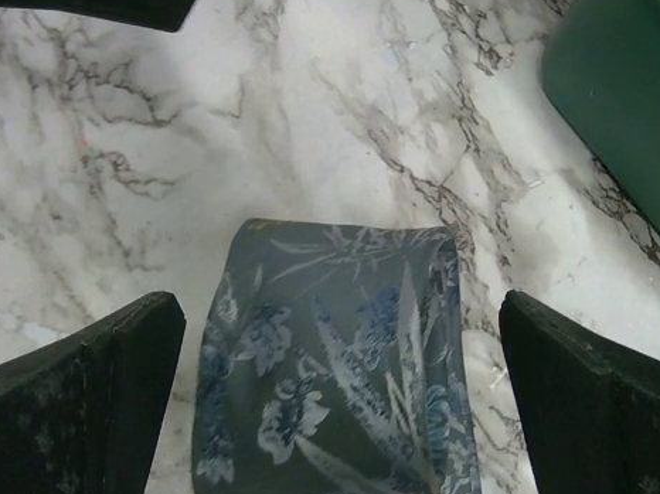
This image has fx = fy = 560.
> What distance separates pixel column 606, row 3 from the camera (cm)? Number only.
16.0
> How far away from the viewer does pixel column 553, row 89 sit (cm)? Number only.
21.4
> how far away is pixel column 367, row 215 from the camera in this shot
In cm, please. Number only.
21.1
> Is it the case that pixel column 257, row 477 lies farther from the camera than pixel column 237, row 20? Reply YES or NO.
NO
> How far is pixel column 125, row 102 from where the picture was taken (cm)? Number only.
21.4
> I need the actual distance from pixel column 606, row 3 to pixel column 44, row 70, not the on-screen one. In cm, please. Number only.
20.0
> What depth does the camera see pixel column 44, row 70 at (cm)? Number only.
21.5
